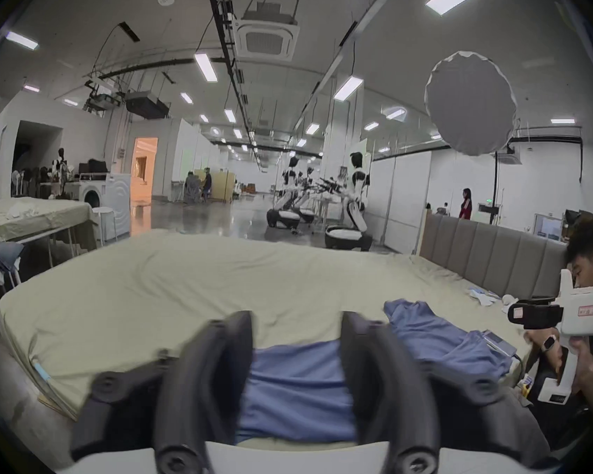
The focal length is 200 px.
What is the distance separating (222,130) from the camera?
7.454 metres

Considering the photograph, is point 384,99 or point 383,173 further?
point 384,99

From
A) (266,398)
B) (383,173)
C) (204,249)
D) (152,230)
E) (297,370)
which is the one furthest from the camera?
(383,173)

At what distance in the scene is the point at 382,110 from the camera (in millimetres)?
6740

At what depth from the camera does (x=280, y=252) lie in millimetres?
1048

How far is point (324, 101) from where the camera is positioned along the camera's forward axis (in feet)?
20.771

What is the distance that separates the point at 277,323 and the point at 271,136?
911.2 centimetres

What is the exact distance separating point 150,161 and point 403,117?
34.569ft

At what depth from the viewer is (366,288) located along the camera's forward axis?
0.729m

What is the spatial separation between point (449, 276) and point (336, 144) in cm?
614.8

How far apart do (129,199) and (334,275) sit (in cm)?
289.3

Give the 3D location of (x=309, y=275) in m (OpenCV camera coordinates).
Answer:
(0.051, 0.159, 0.803)

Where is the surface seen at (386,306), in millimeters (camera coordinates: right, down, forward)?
(288, 225, 573)

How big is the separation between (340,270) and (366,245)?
2125mm

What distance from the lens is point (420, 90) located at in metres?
4.710

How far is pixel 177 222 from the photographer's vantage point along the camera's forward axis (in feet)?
11.997

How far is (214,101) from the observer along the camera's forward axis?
6.767 m

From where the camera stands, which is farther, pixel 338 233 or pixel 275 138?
pixel 275 138

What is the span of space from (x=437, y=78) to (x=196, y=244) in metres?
2.081

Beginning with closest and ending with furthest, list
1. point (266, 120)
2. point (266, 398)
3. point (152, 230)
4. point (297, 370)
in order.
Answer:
point (266, 398), point (297, 370), point (152, 230), point (266, 120)

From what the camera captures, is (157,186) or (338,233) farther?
(157,186)

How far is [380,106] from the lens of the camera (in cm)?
652.9

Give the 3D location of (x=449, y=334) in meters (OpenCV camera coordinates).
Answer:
(0.437, 0.287, 0.414)
